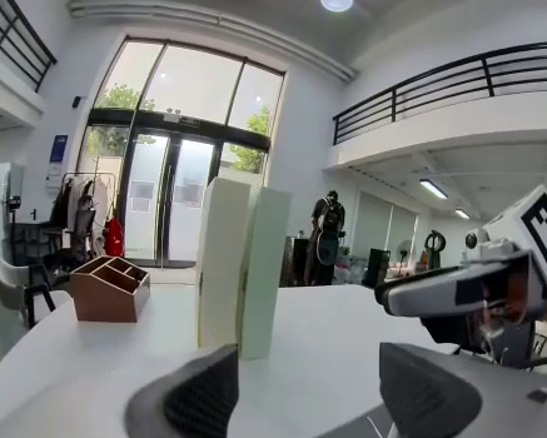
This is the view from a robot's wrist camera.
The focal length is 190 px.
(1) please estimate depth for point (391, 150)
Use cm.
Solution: Somewhere near 242.8 cm.
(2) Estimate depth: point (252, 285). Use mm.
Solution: Close to 301 mm.
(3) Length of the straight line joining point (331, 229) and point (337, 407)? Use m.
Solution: I get 2.262 m.
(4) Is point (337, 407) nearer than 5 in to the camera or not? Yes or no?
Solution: no
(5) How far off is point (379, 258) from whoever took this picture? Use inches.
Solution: 163.4 in or so.
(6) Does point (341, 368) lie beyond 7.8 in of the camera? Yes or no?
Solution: yes
